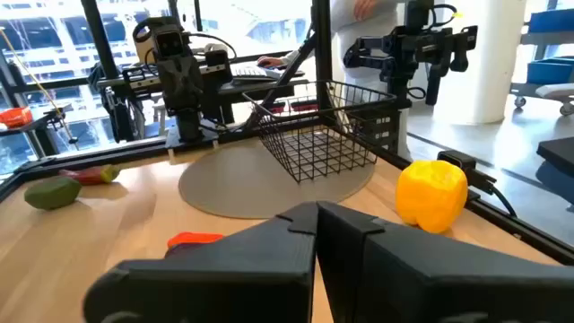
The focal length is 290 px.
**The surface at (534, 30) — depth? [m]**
The surface at (534, 30) sits about 2.479 m away.

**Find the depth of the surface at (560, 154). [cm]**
84.9 cm from the camera.

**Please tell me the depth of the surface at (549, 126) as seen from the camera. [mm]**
2449 mm from the camera.

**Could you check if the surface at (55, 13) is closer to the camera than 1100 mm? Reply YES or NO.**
NO

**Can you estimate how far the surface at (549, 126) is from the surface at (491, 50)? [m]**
Approximately 0.816 m.

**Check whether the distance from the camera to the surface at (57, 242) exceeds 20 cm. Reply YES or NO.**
YES

